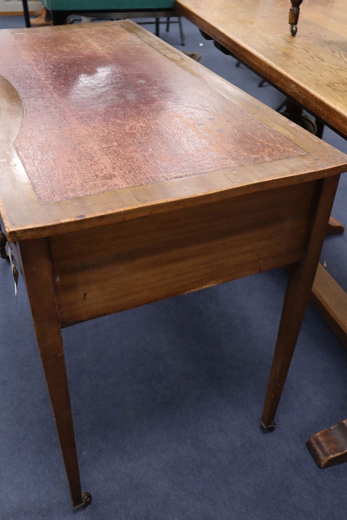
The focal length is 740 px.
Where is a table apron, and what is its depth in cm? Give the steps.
Location: (178, 251)
Opposite edges: (55, 285), (309, 212)
Size in pixels = √((309 - 55)² + (285 - 212)²) = 264 px
Physical size ≈ 48.0 cm
Distance = focal length · physical size / size in pixels = 740 · 48.0 / 264 = 134.5 cm
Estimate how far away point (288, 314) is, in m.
1.582
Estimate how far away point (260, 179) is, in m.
1.277
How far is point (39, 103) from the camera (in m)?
1.550
